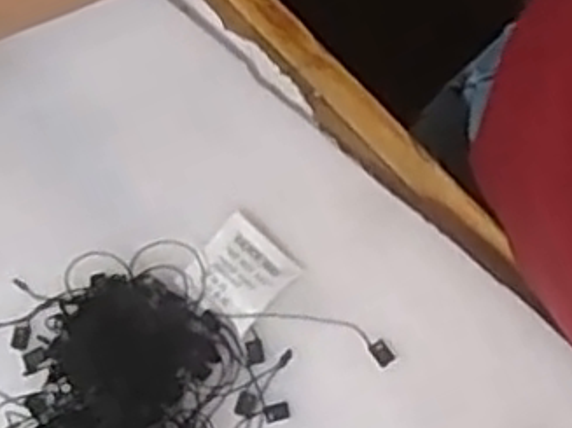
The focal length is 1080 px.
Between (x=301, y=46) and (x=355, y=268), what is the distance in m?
0.115

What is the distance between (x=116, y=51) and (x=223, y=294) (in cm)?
12.9

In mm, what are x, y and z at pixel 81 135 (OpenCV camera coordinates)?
(-94, -36, 498)

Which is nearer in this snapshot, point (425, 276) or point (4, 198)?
point (425, 276)

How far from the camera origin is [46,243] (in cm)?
48.1

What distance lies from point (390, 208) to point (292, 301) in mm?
58

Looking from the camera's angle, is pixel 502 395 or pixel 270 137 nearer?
pixel 502 395

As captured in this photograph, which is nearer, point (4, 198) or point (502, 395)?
point (502, 395)

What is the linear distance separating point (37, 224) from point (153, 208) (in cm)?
5.3

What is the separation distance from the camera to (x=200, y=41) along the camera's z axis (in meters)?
0.503

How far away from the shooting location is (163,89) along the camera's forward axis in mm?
499

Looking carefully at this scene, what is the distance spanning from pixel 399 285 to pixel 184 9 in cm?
16.7

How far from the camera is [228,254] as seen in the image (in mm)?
467

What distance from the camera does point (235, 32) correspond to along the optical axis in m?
0.505

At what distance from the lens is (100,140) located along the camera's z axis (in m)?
0.495

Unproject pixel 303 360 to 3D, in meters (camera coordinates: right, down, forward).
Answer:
(0.007, 0.062, 0.448)

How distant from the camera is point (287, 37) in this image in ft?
1.658

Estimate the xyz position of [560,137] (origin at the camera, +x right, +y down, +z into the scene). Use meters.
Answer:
(0.098, -0.027, 0.383)

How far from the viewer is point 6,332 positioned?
473 millimetres

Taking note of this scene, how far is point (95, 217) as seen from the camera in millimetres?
482

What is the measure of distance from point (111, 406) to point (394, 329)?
0.123 metres
